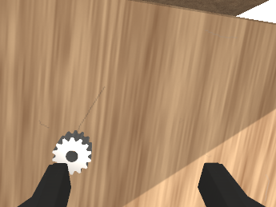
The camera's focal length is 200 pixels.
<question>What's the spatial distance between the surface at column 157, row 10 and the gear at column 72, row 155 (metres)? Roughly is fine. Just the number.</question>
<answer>0.11</answer>
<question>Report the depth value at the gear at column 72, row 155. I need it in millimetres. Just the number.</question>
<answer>121</answer>
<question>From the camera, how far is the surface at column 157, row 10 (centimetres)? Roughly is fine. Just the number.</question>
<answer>13</answer>
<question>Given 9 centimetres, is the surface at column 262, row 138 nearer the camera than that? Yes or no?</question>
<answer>no</answer>
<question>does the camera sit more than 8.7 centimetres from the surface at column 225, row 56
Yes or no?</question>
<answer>yes</answer>
